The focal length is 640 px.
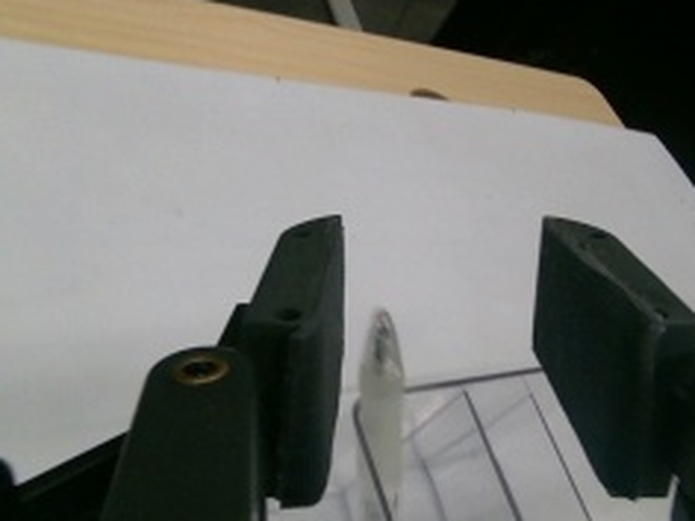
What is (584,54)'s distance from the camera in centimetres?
130.9

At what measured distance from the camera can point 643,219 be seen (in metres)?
0.497

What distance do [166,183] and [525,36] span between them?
4.138ft

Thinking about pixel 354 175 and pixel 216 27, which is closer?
pixel 354 175

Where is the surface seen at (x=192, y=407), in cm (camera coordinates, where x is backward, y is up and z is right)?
(-6.6, -1.5, -1.5)

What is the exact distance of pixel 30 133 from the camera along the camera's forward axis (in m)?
0.311

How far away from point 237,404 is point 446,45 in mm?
1552

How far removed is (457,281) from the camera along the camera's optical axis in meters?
0.369

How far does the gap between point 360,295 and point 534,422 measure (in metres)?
0.113

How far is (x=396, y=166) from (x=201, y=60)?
143mm

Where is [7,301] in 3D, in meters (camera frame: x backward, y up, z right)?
(-0.259, -0.016, -0.132)

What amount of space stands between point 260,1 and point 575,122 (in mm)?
1250

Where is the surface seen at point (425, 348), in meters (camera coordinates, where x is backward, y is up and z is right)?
(-0.329, -0.046, 0.041)

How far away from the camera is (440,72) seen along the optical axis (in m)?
0.540

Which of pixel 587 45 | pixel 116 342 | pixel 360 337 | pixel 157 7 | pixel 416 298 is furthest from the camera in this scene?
pixel 587 45

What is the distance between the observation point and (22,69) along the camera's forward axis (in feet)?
1.087

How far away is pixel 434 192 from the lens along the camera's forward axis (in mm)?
407

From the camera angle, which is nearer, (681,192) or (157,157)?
(157,157)

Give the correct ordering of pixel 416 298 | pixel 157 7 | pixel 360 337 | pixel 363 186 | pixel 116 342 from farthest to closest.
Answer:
pixel 157 7
pixel 363 186
pixel 416 298
pixel 360 337
pixel 116 342

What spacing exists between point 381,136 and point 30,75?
0.200 m

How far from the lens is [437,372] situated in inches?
12.74

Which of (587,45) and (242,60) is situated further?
(587,45)

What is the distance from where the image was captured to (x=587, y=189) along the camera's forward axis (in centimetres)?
48.7
